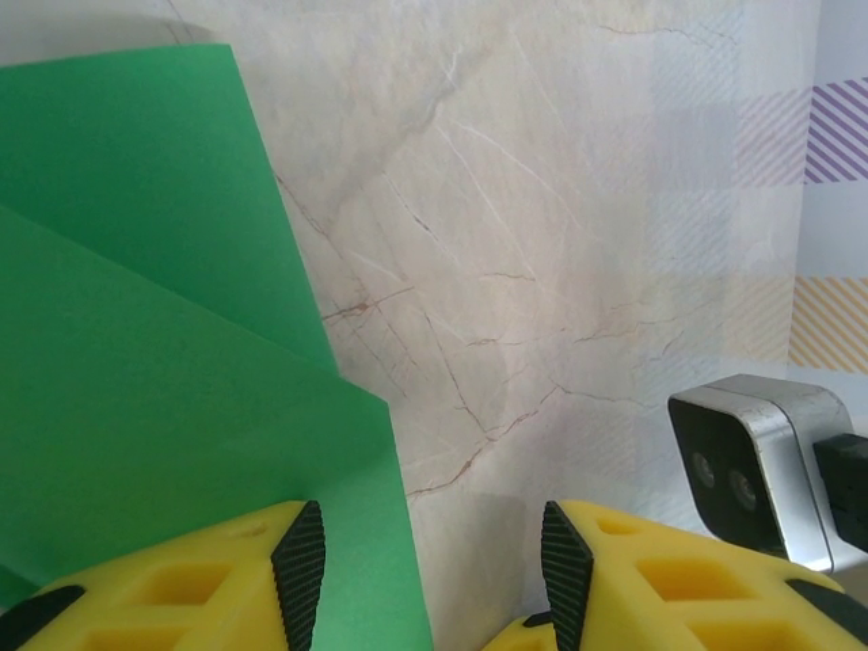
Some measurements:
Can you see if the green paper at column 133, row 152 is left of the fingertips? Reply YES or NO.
YES.
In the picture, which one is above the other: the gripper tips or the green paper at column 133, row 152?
The green paper at column 133, row 152.
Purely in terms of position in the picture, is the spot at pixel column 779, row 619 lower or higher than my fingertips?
Lower.
